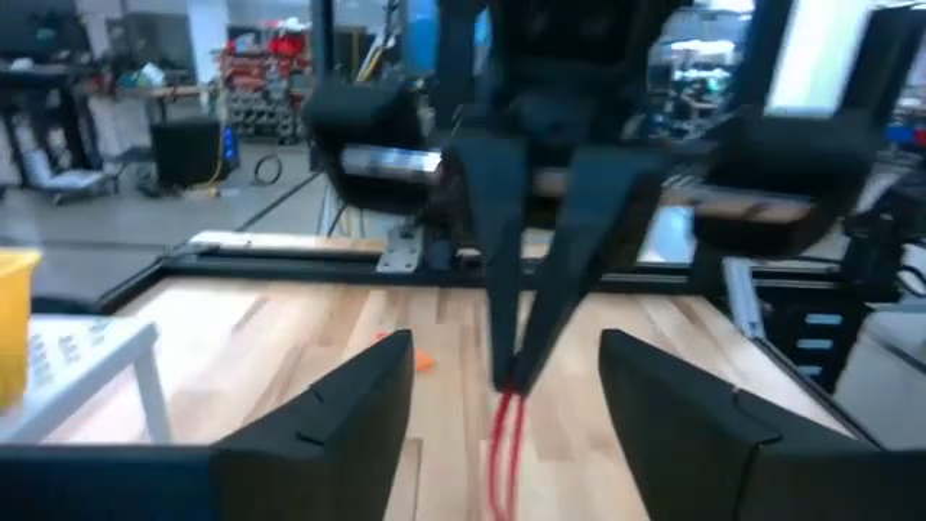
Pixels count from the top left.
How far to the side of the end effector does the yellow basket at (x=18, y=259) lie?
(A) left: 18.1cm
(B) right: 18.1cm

A

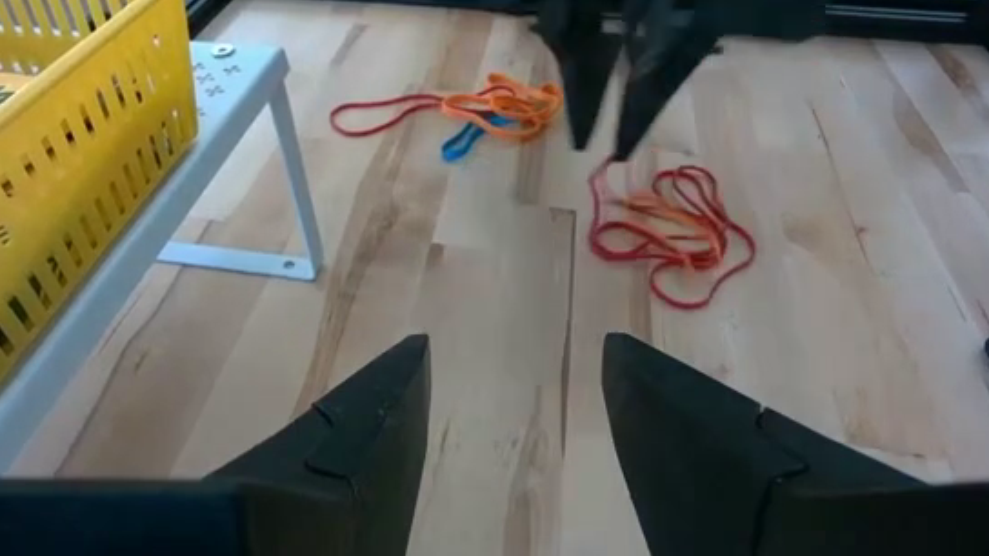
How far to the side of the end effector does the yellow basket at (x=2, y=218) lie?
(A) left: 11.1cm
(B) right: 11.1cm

A

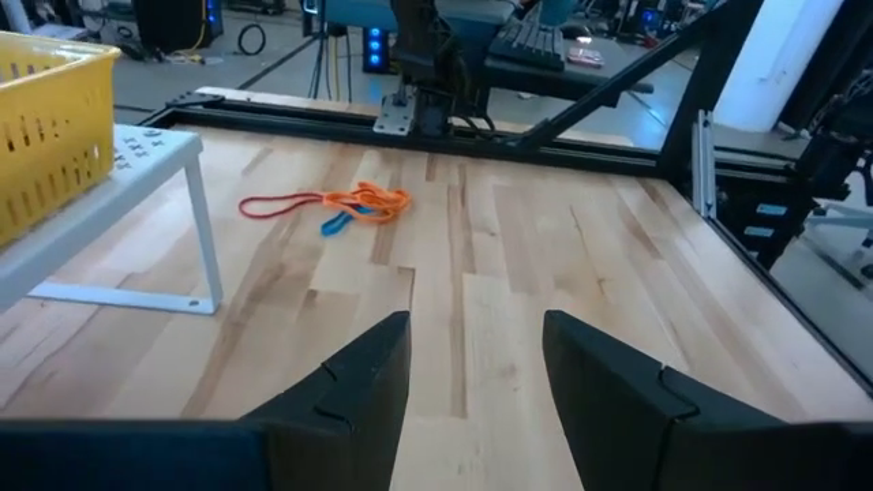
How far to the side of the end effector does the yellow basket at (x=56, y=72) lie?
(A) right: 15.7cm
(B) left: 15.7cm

B

